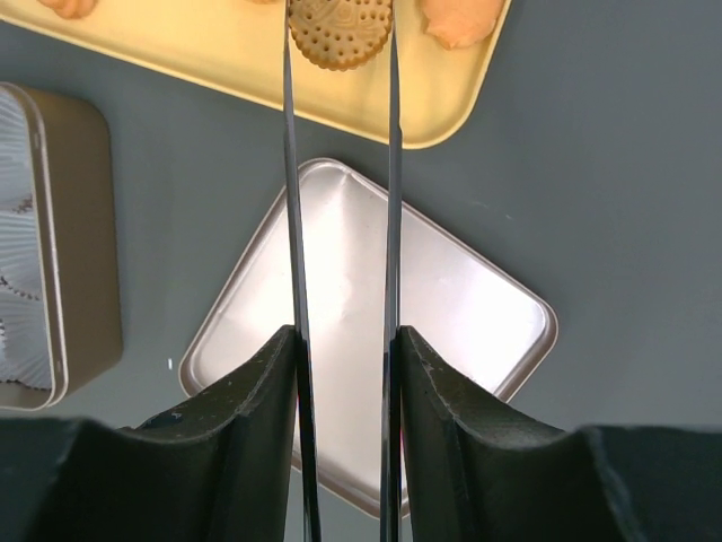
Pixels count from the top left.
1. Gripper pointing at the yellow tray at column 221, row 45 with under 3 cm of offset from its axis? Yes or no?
no
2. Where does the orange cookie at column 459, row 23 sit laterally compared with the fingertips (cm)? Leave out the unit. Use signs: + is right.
+5.6
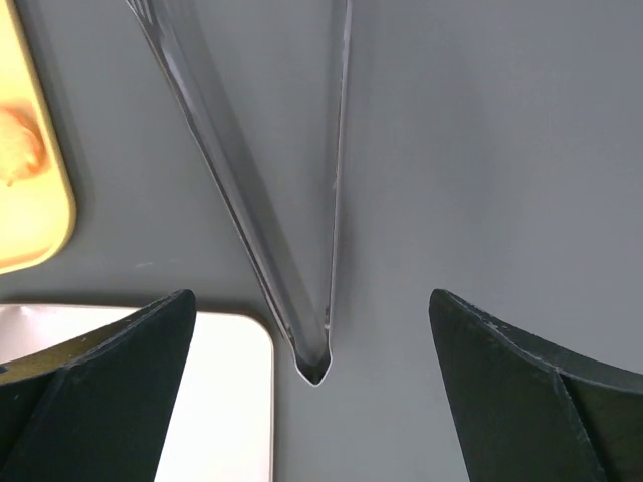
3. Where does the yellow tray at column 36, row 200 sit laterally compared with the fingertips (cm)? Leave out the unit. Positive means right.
-16.7
